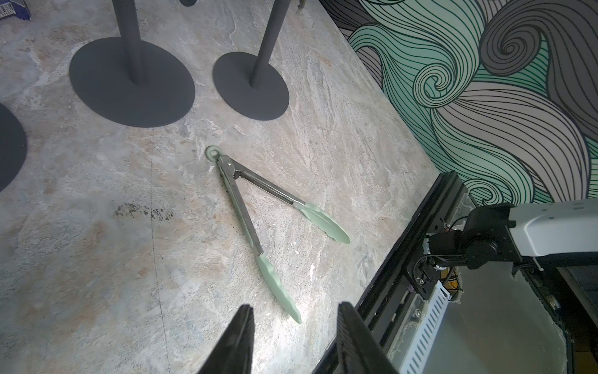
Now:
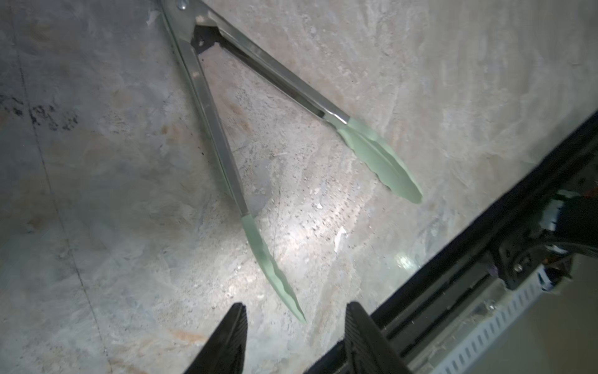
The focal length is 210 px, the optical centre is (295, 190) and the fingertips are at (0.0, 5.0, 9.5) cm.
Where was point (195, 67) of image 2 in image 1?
[233, 182]
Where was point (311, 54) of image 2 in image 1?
[282, 177]
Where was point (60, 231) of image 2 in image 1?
[154, 276]
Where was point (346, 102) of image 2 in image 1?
[302, 197]
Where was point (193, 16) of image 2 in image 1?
[231, 166]
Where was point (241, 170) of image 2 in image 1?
[255, 231]
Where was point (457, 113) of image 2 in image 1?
[358, 198]
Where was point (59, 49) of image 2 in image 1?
[170, 184]
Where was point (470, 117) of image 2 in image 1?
[365, 199]
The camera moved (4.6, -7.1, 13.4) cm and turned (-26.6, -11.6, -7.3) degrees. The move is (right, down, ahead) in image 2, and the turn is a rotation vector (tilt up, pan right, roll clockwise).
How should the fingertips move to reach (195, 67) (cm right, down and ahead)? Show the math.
In image 1: (233, 182)
Lens distortion: small
With the camera's turn undone = (233, 182) rotated by (26.6, 11.6, 7.3) degrees = (281, 71)
Disparity in x = 281 − 195 = 86 px
Pixels from centre = 281 − 295 = -14 px
Depth = (focal length × move right − pixels from centre × move ahead) / disparity = (210 × 4.6 − (-14) × 13.4) / 86 = (966 − (-187.6)) / 86 = 1153.6 / 86 = 13.4 cm
Right of the camera ≈ -6.4 cm
Down from the camera ≈ -7.4 cm
From the fingertips = (right, down, depth) − fingertips = (-6.4, -7.4, 13.4) − (0.0, 5.0, 9.5) = (-6.4, -12.4, 3.9) cm
If I closed now, would that point be between the fingertips? no
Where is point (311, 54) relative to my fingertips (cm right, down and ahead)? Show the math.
In image 1: (282, 177)
Lens distortion: small
With the camera's turn undone = (282, 177) rotated by (26.6, 11.6, 7.3) degrees = (336, 68)
Disparity in x = 336 − 311 = 25 px
Pixels from centre = 336 − 295 = 41 px
Depth = (focal length × move right − pixels from centre × move ahead) / disparity = (210 × 4.6 − 41 × 13.4) / 25 = (966 − 549.4) / 25 = 416.6 / 25 = 16.7 cm
Right of the camera ≈ 1.3 cm
Down from the camera ≈ -10.2 cm
From the fingertips = (right, down, depth) − fingertips = (1.3, -10.2, 16.7) − (0.0, 5.0, 9.5) = (1.3, -15.2, 7.2) cm
If I closed now, would that point be between the fingertips? no
